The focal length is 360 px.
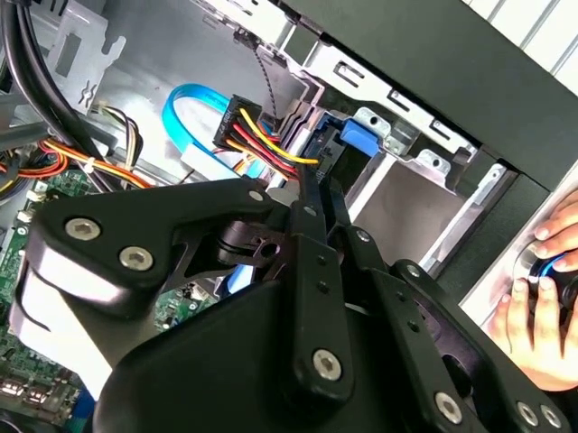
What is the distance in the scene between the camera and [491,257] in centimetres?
16.3

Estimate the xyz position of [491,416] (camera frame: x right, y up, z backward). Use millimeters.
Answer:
(46, -45, -79)

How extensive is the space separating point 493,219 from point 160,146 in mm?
256

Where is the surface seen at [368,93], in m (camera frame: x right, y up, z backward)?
(0.032, 0.047, -0.139)

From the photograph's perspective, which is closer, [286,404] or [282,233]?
[286,404]

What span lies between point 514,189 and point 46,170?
0.969 ft

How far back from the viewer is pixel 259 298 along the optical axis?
0.082 metres

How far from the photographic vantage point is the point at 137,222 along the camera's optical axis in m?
0.079

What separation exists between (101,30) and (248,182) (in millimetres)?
177

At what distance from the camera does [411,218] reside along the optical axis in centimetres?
23.3

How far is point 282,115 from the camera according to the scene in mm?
300

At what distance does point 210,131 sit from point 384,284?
24.2 centimetres

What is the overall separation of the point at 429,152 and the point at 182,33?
0.217 meters

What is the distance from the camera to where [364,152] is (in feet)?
0.531

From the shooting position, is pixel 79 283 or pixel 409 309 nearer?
pixel 79 283

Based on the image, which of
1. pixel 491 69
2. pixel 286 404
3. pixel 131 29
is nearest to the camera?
pixel 286 404

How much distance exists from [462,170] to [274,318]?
11.8cm

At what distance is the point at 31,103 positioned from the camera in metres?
0.177

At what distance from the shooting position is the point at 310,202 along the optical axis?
128 millimetres

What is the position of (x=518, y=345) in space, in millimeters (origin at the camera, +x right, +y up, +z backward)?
(241, -137, -369)

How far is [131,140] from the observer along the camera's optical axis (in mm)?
243

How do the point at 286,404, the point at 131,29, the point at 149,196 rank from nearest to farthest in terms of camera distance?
1. the point at 286,404
2. the point at 149,196
3. the point at 131,29
